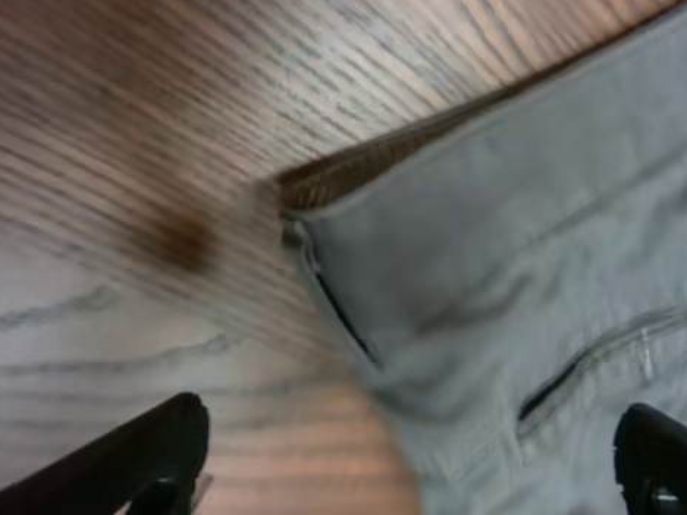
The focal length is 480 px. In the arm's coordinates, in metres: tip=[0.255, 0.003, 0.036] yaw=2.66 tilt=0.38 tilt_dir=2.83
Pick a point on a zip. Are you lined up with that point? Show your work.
Zip: pixel (664, 322)
Going straight down, the gripper lands at: (352, 310)
Gap right in the picture ≈ 0.125 m
Gap up in the picture ≈ -0.030 m
Picture right, in the arm's axes = (cos(yaw), sin(yaw)) = (cos(2.66), sin(2.66)) = (-0.886, 0.463)
Picture up, in the arm's axes = (-sin(yaw), cos(yaw)) = (-0.463, -0.886)
Move = gap right × picture right + gap up × picture up = 0.125 × (-0.886, 0.463) + (-0.030) × (-0.463, -0.886) = (-0.097, 0.084) m
Goal = tip + move = (0.255, 0.003) + (-0.097, 0.084) = (0.158, 0.087) m
Length of the move = √((-0.097)² + 0.084²) = 0.128 m
Lined up (within 0.02 m)? 0.128 ≥ 0.02, so no
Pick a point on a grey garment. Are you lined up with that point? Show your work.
Grey garment: pixel (611, 256)
Going straight down, the gripper lands at: (352, 310)
Gap right in the picture ≈ 0.092 m
Gap up in the picture ≈ 0.003 m
Picture right, in the arm's axes = (cos(yaw), sin(yaw)) = (cos(2.66), sin(2.66)) = (-0.886, 0.463)
Picture up, in the arm's axes = (-sin(yaw), cos(yaw)) = (-0.463, -0.886)
Move = gap right × picture right + gap up × picture up = 0.092 × (-0.886, 0.463) + 0.003 × (-0.463, -0.886) = (-0.083, 0.040) m
Goal = tip + move = (0.255, 0.003) + (-0.083, 0.040) = (0.172, 0.043) m
Length of the move = √((-0.083)² + 0.040²) = 0.092 m
Lined up (within 0.02 m)? 0.092 ≥ 0.02, so no
